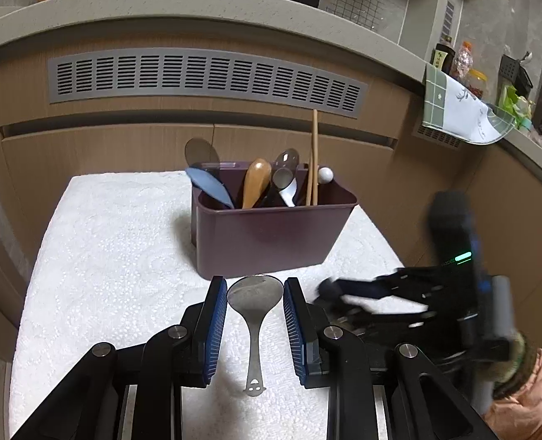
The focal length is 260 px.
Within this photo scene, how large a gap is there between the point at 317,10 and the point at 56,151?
0.510 meters

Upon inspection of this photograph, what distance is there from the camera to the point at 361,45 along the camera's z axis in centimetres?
35.6

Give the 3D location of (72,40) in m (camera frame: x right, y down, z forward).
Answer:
(-0.297, -0.278, 0.223)

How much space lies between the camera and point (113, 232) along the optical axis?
29.6cm

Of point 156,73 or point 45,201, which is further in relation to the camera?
point 45,201

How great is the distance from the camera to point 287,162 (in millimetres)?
286

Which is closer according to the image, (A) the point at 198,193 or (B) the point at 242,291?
(B) the point at 242,291

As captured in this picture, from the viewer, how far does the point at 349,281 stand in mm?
240

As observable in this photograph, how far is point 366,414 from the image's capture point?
0.144 feet

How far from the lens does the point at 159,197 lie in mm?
374

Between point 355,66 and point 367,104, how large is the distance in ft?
0.296

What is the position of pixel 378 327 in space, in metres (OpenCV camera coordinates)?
(0.079, 0.078, 0.161)

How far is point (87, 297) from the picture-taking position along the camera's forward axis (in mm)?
216

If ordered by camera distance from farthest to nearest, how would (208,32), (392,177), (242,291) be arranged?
(392,177) → (208,32) → (242,291)

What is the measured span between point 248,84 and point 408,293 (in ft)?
1.244

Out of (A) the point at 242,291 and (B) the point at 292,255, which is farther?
(B) the point at 292,255

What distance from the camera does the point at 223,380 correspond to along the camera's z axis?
0.198 m

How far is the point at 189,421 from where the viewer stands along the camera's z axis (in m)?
0.159

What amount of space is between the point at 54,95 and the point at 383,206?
82.8 cm

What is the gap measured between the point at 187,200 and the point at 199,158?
14.8 centimetres

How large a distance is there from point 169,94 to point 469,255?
0.424m

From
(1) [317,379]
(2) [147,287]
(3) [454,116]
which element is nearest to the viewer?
(1) [317,379]

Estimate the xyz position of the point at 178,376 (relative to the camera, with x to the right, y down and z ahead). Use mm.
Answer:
(-26, 45, 60)
